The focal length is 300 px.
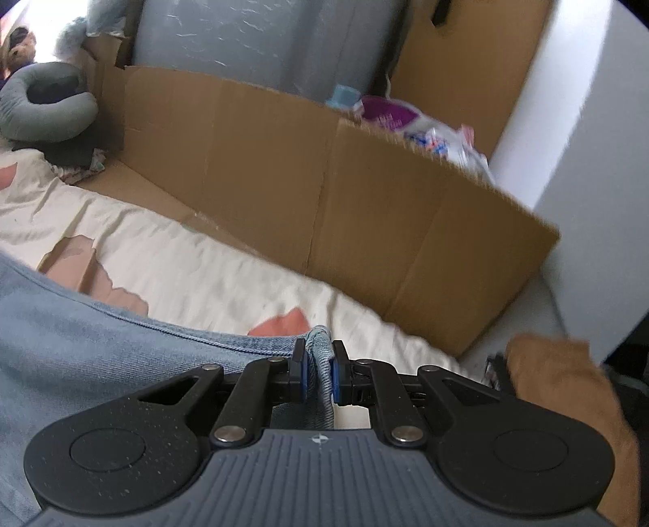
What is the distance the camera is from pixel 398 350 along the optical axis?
314 mm

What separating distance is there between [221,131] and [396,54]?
1.308 feet

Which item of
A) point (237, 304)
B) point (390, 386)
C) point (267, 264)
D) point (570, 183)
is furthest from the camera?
point (267, 264)

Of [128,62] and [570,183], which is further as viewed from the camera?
[128,62]

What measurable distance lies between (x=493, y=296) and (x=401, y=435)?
271mm

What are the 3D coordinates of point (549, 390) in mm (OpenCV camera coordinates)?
(190, 96, 188)

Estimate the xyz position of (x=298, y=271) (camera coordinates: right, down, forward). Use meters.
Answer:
(-0.033, -0.006, 0.405)

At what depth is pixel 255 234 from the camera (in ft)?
1.381

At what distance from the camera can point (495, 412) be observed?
6.2 centimetres

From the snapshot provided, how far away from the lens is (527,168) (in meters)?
0.294

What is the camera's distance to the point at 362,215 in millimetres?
317

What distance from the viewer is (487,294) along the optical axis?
0.918 ft

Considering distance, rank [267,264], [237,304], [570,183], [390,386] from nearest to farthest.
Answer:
[390,386] < [570,183] < [237,304] < [267,264]

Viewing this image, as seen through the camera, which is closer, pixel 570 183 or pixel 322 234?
pixel 570 183

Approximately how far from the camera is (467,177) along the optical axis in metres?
0.239

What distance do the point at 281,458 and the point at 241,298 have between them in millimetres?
297

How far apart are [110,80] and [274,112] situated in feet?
1.551

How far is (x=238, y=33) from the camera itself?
33.4cm

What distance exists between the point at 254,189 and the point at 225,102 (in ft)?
0.444

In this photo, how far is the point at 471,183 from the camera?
239 millimetres

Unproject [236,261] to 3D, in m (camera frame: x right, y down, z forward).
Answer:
(-0.112, -0.019, 0.379)

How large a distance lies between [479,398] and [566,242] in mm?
281

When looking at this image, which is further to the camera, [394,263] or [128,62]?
[128,62]
